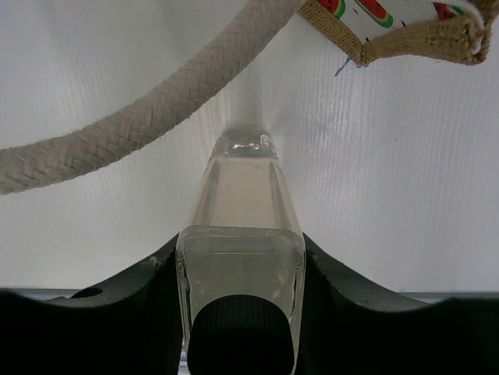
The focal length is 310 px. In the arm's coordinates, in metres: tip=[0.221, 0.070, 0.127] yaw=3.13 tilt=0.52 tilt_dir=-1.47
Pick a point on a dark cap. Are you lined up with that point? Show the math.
Dark cap: pixel (242, 336)
Going straight down, the gripper lands at: (241, 231)
Gap right in the image ≈ 0.005 m
Gap up in the image ≈ 0.006 m, ignoring height (the point only appears below the landing spot because of the viewpoint)
Image right, in the arm's axes = (cos(yaw), sin(yaw)) = (cos(3.13), sin(3.13)) = (-1.000, 0.012)
Image up, in the arm's axes = (-sin(yaw), cos(yaw)) = (-0.012, -1.000)
Move = gap right · image right + gap up · image up = 0.005 · (-1.000, 0.012) + 0.006 · (-0.012, -1.000) = (-0.005, -0.006) m
New position = tip + move = (0.221, 0.070) + (-0.005, -0.006) = (0.216, 0.064) m
Length of the move = √((-0.005)² + (-0.006)²) = 0.008 m
Lined up (within 0.02 m)? 0.008 < 0.02, so yes
